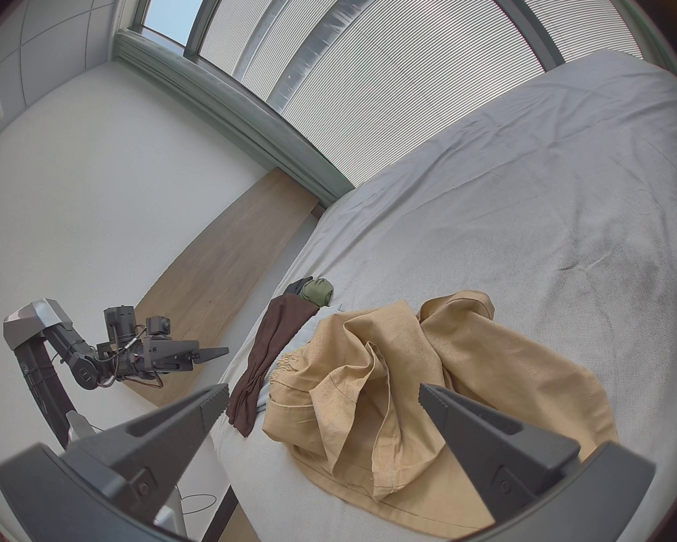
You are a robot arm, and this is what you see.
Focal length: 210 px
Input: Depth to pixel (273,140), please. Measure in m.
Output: 1.13
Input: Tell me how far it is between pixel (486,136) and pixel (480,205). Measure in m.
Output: 0.35
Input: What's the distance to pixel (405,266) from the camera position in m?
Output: 0.40
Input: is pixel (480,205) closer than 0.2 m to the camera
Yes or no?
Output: no
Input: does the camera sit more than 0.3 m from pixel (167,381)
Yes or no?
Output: yes
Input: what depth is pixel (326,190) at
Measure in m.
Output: 1.36
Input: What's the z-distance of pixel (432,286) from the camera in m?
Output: 0.31
